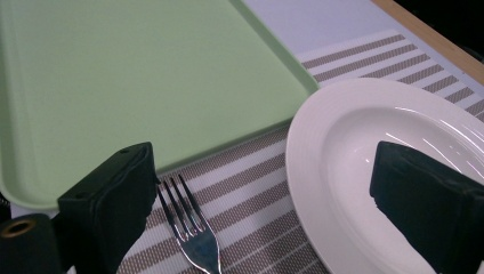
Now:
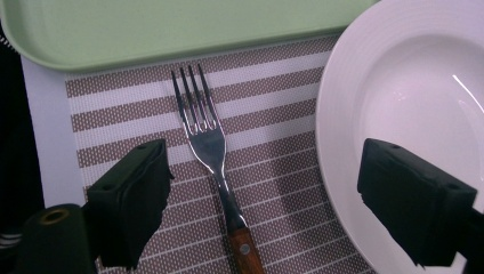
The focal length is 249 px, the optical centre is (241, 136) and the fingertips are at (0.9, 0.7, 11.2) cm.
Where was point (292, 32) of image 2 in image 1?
[252, 131]
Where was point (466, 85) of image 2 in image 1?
[400, 138]
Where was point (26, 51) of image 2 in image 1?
[17, 199]
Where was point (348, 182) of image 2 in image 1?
[339, 244]
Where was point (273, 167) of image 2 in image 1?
[268, 253]
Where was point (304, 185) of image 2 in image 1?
[302, 264]
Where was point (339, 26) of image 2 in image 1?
[287, 119]
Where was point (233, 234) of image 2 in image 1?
out of view
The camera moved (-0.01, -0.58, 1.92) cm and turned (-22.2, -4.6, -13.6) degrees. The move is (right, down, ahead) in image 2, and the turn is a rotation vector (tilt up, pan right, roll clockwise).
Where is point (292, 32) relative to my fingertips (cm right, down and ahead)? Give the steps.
In image 1: (252, 131)
Lens distortion: small
With the camera's turn undone = (252, 131) rotated by (22.2, 4.6, 13.6) degrees = (287, 35)
Parallax in x = 287 - 292 = -5 px, too small to triangulate
Depth by eye ≈ 17.2 cm
Right of the camera = (x - centre x) × depth / focal length = (292 - 241) × 17.2 / 249 = 3.5 cm
Down from the camera = (y - centre y) × depth / focal length = (32 - 136) × 17.2 / 249 = -7.2 cm
From the fingertips = (right, down, depth) - fingertips = (3.5, -7.2, 17.2) - (0.9, 0.7, 11.2) = (2.6, -7.9, 6.0) cm
Is that point where the fingertips would close? no
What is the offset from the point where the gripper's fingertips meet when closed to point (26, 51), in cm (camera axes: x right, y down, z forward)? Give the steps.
In image 1: (17, 199)
Lens distortion: small
With the camera's turn undone = (17, 199) rotated by (22.2, 4.6, 13.6) degrees = (50, 51)
Parallax in x = 50 - 26 = 24 px
Pixels from centre = 50 - 241 = -191 px
Depth = (focal length × move right - pixels from centre × move ahead) / parallax = (249 × (-0.01) - (-191) × 1.92) / 24 = (-2.49 - (-366.72)) / 24 = 364.23 / 24 = 15.2 cm
Right of the camera = (x - centre x) × depth / focal length = (26 - 241) × 15.2 / 249 = -13.1 cm
Down from the camera = (y - centre y) × depth / focal length = (51 - 136) × 15.2 / 249 = -5.2 cm
From the fingertips = (right, down, depth) - fingertips = (-13.1, -5.2, 15.2) - (0.9, 0.7, 11.2) = (-14.0, -5.9, 4.0) cm
Is that point where the fingertips would close? no
